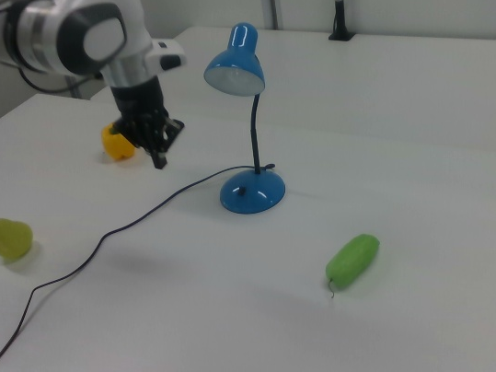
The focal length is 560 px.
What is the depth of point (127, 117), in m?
0.920
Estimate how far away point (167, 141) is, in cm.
91.8
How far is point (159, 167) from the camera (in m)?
0.966
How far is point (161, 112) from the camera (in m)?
0.895
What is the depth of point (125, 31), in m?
0.791
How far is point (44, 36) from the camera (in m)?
0.709
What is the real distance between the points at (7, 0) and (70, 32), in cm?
14.3
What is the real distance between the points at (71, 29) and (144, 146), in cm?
28.5
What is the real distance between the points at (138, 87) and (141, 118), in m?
0.069
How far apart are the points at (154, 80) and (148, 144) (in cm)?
12.5
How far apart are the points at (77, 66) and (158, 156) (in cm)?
26.5
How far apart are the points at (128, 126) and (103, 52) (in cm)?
22.1
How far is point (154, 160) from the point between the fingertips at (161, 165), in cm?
2.2
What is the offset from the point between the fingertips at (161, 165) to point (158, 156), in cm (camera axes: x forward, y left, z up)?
-2.3, 0.0, 1.6
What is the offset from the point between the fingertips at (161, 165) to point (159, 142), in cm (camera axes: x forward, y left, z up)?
-3.1, -0.3, 4.0
